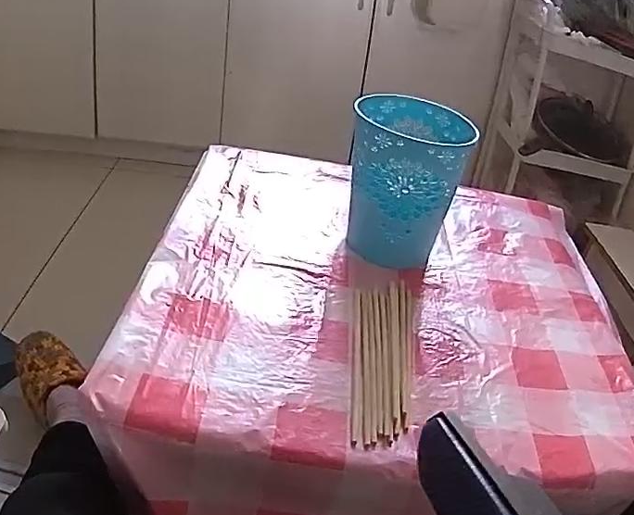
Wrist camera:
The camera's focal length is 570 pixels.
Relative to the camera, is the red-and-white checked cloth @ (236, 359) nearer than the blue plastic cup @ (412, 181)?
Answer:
Yep.
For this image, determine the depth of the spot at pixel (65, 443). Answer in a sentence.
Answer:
The spot at pixel (65, 443) sits about 0.43 m away.
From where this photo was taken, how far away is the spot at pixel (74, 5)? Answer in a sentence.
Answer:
It's about 1.33 m away.
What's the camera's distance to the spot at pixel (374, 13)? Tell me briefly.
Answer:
Somewhere near 1.37 m.
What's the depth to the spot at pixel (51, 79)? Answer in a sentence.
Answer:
It's about 1.45 m away.
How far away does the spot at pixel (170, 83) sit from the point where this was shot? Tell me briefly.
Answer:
Estimated at 1.48 m.
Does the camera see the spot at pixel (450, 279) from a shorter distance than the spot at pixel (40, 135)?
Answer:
Yep.
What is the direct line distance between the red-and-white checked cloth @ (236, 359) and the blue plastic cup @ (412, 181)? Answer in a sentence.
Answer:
I get 0.24 m.
